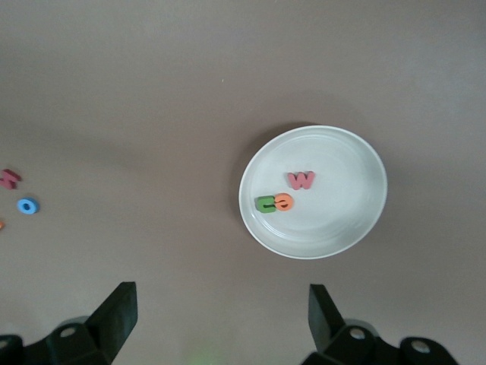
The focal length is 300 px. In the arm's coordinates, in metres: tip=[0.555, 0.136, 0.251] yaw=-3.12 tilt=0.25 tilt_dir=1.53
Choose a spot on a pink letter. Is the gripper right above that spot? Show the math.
Pink letter: pixel (298, 182)
Spot straight below the gripper: (237, 160)
Offset right in the image ≈ 0.082 m
Offset up in the image ≈ -0.030 m
Image right, in the arm's axes = (cos(yaw), sin(yaw)) = (cos(-3.12), sin(-3.12)) = (-1.000, -0.022)
Image up, in the arm's axes = (-sin(yaw), cos(yaw)) = (0.022, -1.000)
Move = offset right × image right + offset up × image up = 0.082 × (-1.000, -0.022) + (-0.030) × (0.022, -1.000) = (-0.083, 0.028) m
Target = tip + move = (0.555, 0.136) + (-0.083, 0.028) = (0.472, 0.164) m
Distance to move = √((-0.083)² + 0.028²) = 0.088 m
Lined up (within 0.02 m)? 0.088 ≥ 0.02, so no
